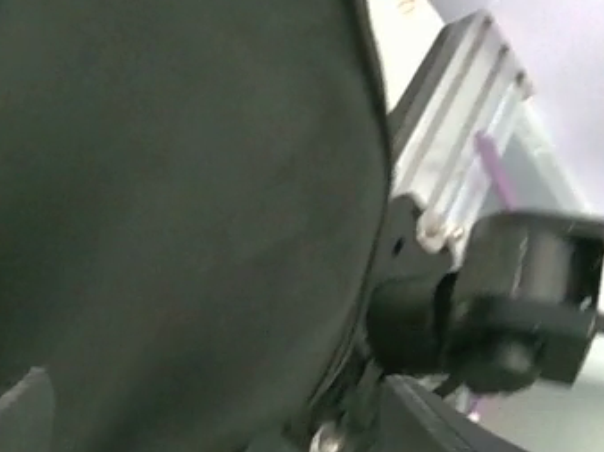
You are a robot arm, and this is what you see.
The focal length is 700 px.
Along the camera's viewing axis, pixel column 542, row 272 is 14 inches out.
Taking depth into account, pixel column 486, row 286 and pixel column 433, row 385 are 4 inches apart.
The vector from pixel column 129, row 445 to pixel column 326, row 427 has a length of 7 inches.
